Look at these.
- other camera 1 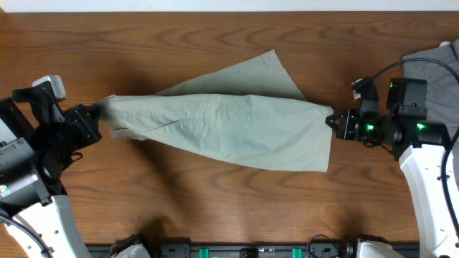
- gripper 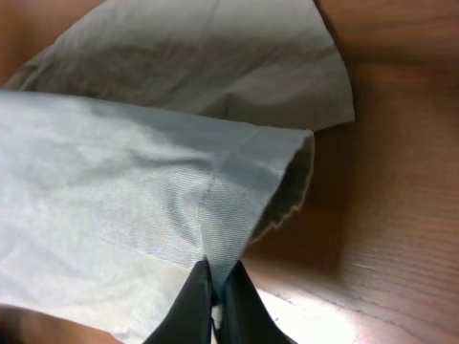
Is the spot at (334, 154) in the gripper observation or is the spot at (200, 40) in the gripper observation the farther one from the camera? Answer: the spot at (200, 40) in the gripper observation
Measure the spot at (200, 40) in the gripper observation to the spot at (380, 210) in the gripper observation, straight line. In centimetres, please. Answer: about 23.0 cm
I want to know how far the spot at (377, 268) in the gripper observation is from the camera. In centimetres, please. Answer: about 22.7 cm
